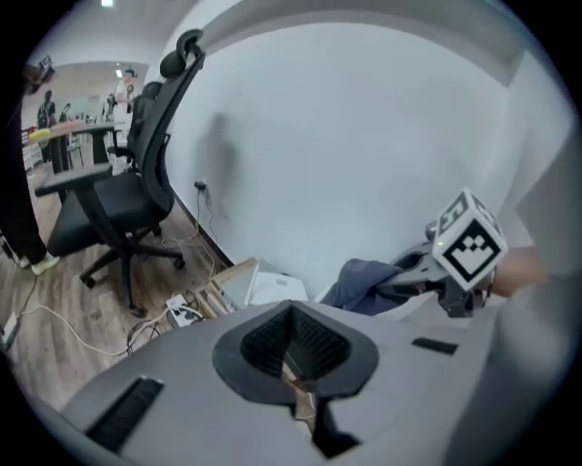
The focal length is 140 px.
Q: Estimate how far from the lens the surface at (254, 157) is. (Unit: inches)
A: Roughly 20.3 inches from the viewpoint.
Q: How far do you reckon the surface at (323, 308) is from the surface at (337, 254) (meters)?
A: Best guess: 0.376 meters.
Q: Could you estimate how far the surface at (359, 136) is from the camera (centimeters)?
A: 31.1 centimeters, roughly.
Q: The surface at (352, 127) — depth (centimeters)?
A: Looks like 31.3 centimeters.
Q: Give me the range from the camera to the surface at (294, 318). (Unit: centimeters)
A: Approximately 9.6 centimeters.
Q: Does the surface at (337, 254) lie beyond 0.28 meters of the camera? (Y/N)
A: Y
